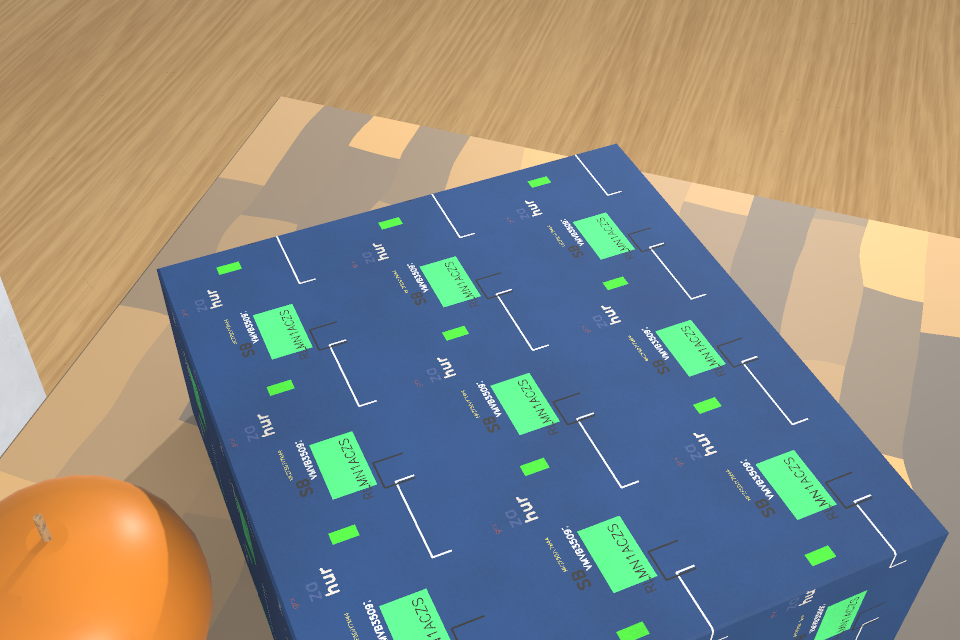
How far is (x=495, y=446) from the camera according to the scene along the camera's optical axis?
0.349m

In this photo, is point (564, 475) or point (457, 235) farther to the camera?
point (457, 235)

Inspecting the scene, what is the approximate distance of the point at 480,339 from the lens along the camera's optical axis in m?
0.380

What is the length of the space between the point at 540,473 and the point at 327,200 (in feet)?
0.800

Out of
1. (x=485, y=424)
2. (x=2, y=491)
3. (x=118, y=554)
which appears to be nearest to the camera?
(x=118, y=554)

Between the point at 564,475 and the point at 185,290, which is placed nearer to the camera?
the point at 564,475

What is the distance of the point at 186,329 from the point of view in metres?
0.382

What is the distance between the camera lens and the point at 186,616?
1.120 feet

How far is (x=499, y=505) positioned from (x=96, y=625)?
11.5cm

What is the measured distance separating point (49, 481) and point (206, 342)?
6.3cm

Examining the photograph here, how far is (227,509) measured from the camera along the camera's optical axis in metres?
0.426

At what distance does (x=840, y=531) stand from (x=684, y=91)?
1622 mm

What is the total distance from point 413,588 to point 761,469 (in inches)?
4.24

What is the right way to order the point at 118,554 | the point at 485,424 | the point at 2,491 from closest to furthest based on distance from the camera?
the point at 118,554 → the point at 485,424 → the point at 2,491

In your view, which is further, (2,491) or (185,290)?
(2,491)

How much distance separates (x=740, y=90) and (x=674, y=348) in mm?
1591

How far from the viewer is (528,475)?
0.342 metres

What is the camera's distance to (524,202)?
16.84 inches

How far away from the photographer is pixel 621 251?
0.410 m

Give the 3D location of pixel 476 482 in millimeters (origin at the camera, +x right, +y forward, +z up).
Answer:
(-1, 340, -47)

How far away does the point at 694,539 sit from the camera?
1.074 feet

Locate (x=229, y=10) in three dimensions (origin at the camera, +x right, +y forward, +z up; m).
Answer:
(-0.431, 2.034, 0.533)

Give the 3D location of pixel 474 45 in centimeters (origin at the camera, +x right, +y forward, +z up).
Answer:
(-0.9, 196.6, 45.7)
